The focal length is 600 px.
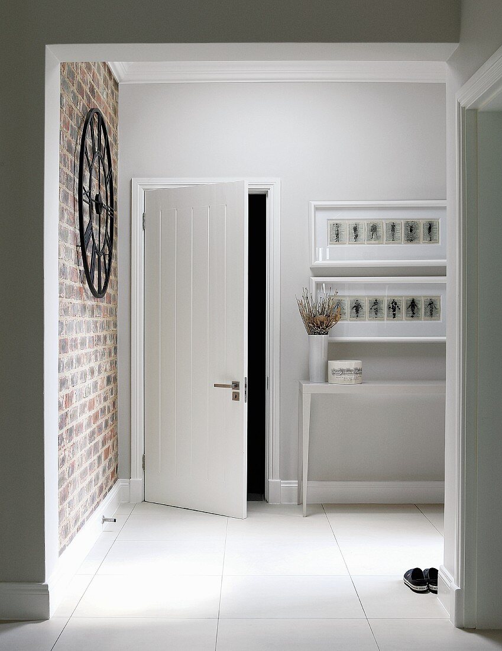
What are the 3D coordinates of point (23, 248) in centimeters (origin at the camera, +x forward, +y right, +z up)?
(245, -92, 31)

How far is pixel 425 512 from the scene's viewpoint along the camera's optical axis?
13.1 feet

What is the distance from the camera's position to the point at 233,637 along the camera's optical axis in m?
2.32

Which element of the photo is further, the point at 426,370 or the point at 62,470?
the point at 426,370

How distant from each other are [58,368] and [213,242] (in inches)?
59.1

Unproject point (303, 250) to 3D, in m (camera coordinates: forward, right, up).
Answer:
(4.16, 0.36, 0.52)

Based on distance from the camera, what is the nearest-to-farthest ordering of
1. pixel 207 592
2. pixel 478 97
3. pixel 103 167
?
pixel 478 97 → pixel 207 592 → pixel 103 167

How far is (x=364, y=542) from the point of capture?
11.2 ft

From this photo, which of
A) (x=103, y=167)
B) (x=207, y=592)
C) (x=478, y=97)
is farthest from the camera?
(x=103, y=167)

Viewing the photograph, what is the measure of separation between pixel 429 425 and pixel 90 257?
2.54 metres

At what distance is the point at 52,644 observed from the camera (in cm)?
225

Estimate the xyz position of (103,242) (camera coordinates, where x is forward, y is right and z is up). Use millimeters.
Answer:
(3682, -901, 503)

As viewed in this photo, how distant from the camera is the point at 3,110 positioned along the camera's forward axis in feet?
8.04

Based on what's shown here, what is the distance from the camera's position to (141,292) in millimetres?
4152

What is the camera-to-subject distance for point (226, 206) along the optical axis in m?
3.86

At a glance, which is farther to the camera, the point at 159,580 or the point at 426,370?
the point at 426,370

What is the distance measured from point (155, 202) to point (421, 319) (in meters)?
1.98

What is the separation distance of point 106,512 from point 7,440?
1.41 meters

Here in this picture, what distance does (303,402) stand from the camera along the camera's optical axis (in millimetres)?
3914

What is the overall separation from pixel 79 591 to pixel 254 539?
1.07 metres

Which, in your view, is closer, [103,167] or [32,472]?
[32,472]

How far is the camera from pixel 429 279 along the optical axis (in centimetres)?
409

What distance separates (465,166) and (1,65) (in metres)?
1.91
